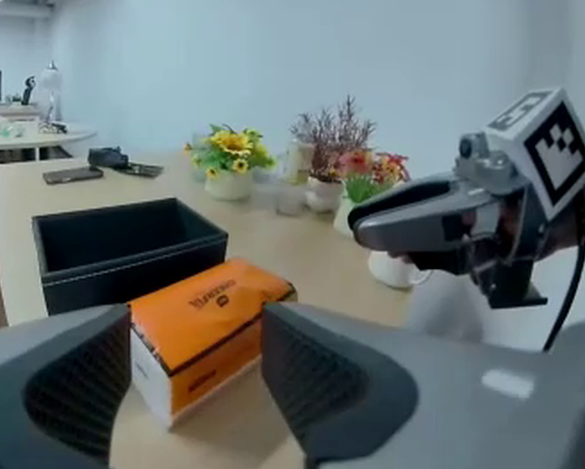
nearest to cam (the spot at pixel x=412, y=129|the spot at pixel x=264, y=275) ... the spot at pixel x=264, y=275
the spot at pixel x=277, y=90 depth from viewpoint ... 117.6 centimeters
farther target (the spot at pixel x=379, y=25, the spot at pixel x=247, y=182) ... the spot at pixel x=379, y=25
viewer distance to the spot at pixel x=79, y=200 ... 45.6 centimeters
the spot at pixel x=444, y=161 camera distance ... 99.0 centimeters
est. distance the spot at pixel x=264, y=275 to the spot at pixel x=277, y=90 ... 115.2 centimeters
